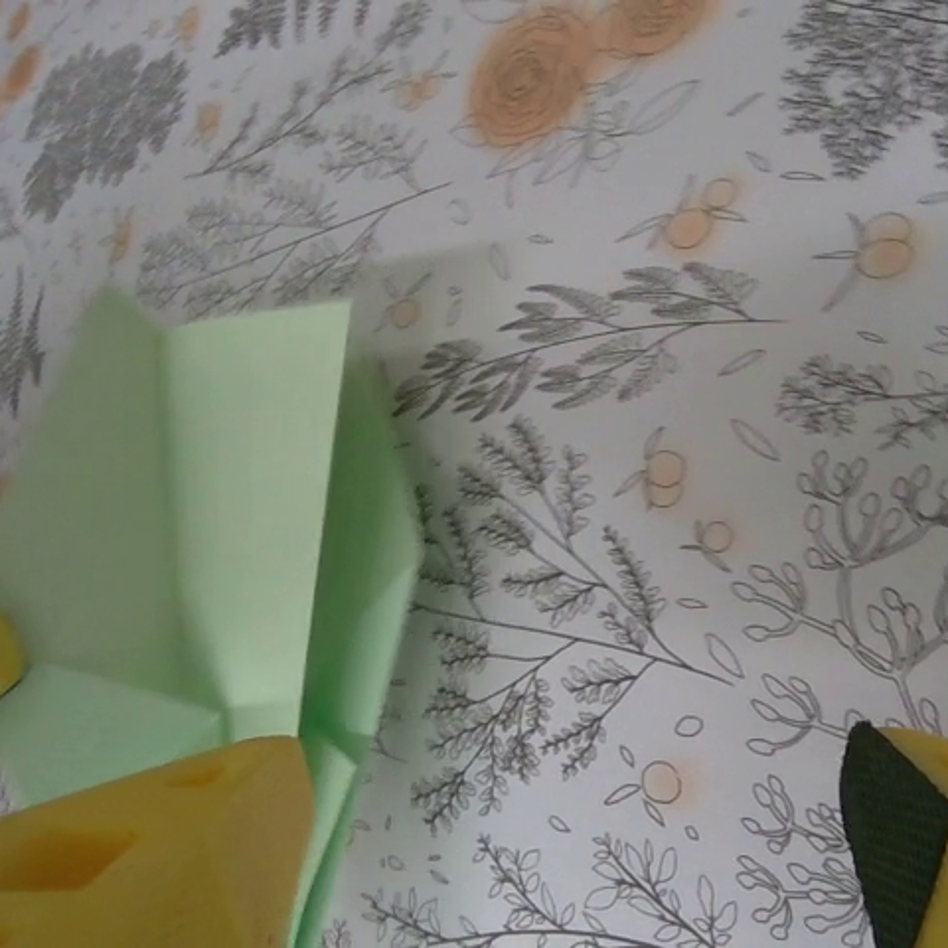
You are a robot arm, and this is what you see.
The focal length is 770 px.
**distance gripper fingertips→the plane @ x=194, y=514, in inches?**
5.0 inches

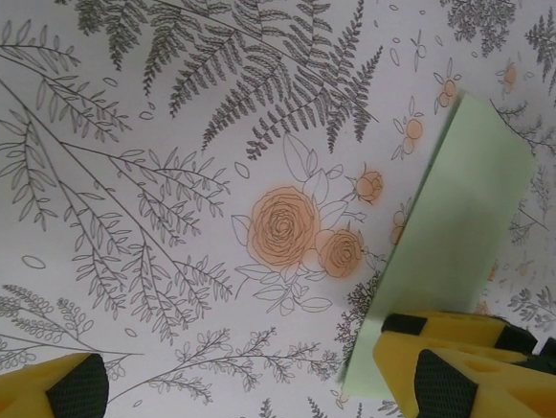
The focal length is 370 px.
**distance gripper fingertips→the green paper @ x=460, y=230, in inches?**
8.2 inches

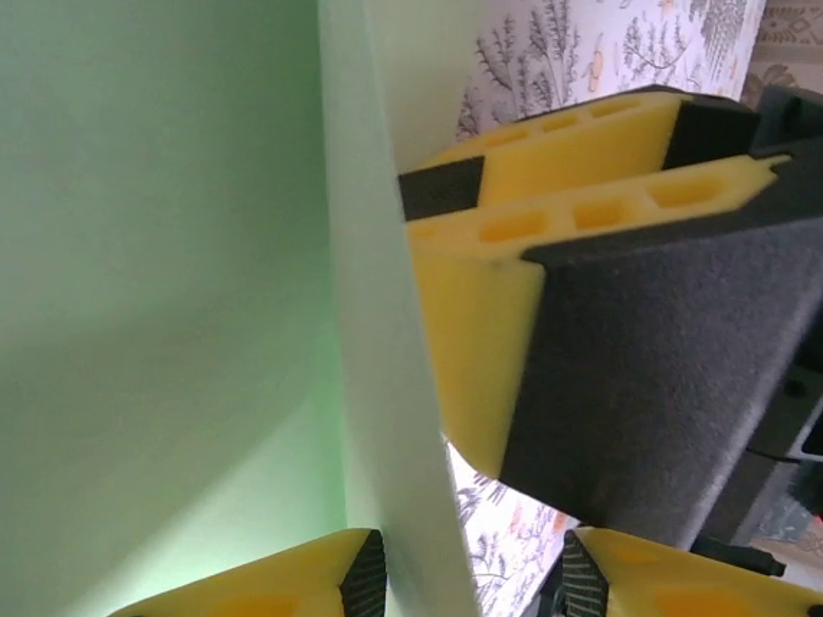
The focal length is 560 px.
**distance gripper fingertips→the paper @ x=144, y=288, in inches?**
2.6 inches

